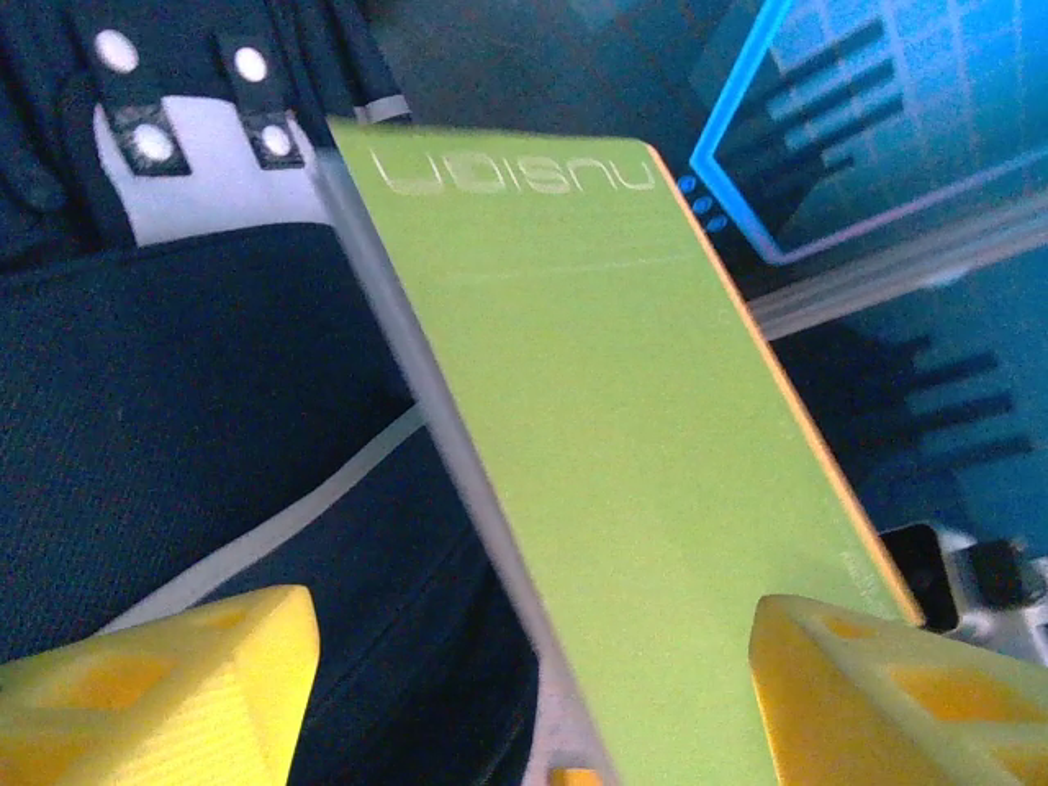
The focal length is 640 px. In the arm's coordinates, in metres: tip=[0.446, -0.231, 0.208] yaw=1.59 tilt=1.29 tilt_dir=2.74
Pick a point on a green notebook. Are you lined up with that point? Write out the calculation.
Green notebook: at (645, 475)
Spot straight below the gripper: (113, 698)
Error right in the image ~ 0.061 m
Error up in the image ~ 0.052 m
Image right, in the arm's axes = (cos(yaw), sin(yaw)) = (cos(1.59), sin(1.59)) = (-0.019, 1.000)
Image up, in the arm's axes = (-sin(yaw), cos(yaw)) = (-1.000, -0.019)
Move = error right * image right + error up * image up = 0.061 * (-0.019, 1.000) + 0.052 * (-1.000, -0.019) = (-0.053, 0.060) m
Goal = tip + move = (0.446, -0.231) + (-0.053, 0.060) = (0.393, -0.171) m
Length of the move = sqrt((-0.053)**2 + 0.060**2) = 0.080 m
Lined up (within 0.02 m)? 0.080 >= 0.02, so no
